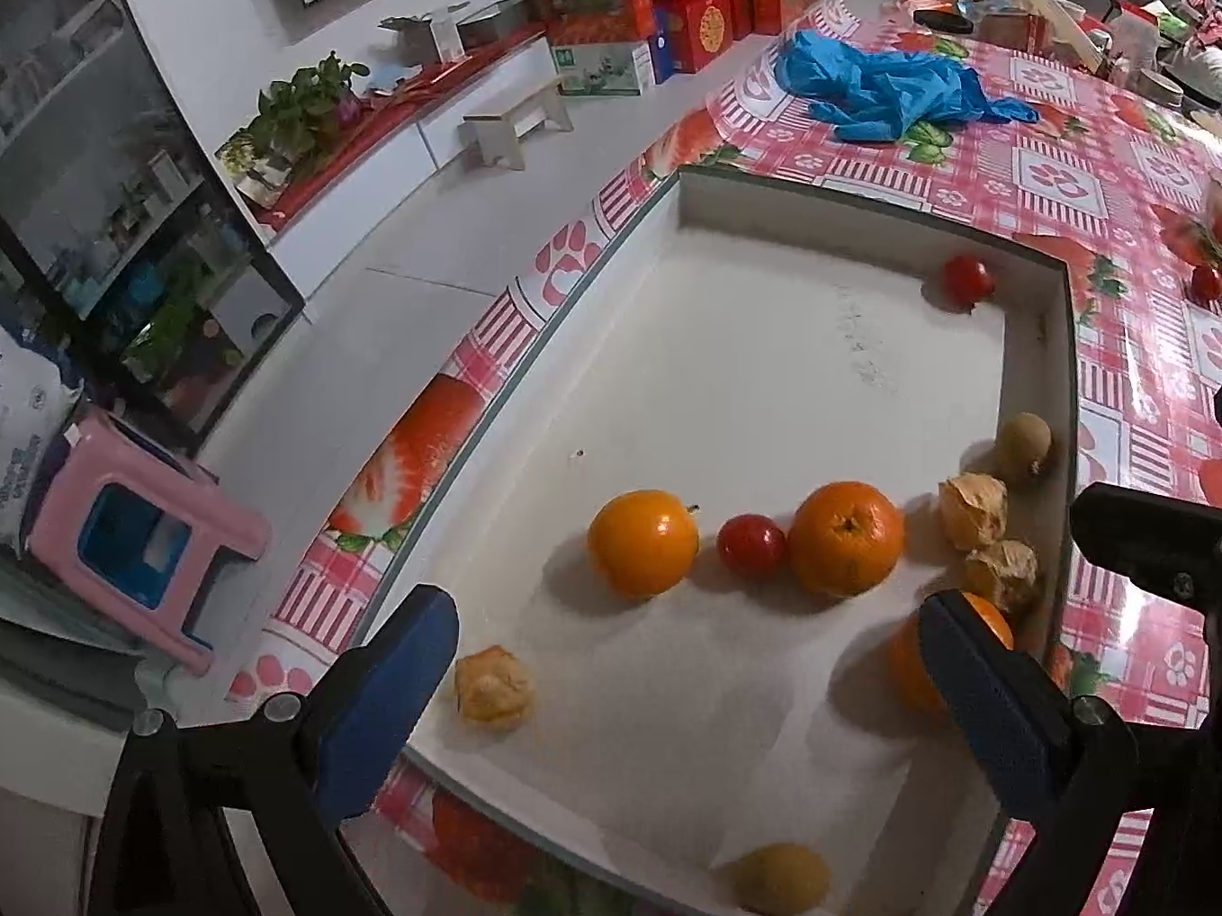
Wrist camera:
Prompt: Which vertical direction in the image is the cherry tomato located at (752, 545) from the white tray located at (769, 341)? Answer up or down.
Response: down

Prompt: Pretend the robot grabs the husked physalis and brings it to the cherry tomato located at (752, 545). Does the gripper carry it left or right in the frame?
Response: right

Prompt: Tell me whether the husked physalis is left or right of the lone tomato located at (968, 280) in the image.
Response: left

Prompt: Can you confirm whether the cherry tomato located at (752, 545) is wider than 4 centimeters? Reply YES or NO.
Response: NO

